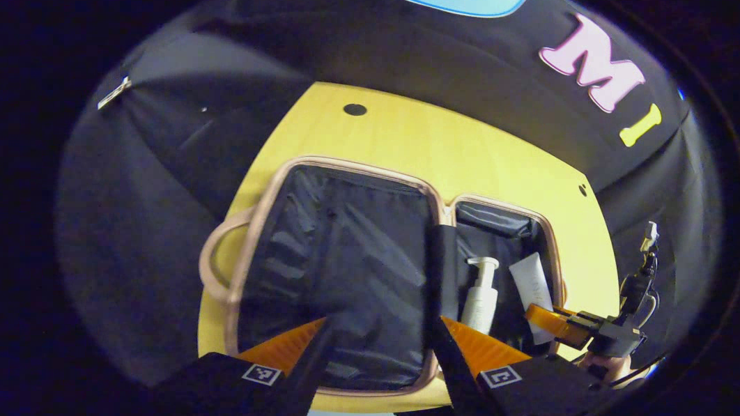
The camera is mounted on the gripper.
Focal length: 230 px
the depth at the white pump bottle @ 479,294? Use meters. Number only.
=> 0.275
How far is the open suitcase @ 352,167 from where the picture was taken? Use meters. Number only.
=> 0.318
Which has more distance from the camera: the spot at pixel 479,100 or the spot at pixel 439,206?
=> spot at pixel 479,100
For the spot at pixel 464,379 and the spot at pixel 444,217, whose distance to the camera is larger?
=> spot at pixel 444,217
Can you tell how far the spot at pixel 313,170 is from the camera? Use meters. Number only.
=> 0.315
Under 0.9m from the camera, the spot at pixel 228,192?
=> Yes
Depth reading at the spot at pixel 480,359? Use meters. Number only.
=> 0.074
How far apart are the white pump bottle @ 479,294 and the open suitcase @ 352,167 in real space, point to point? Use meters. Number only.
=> 0.277
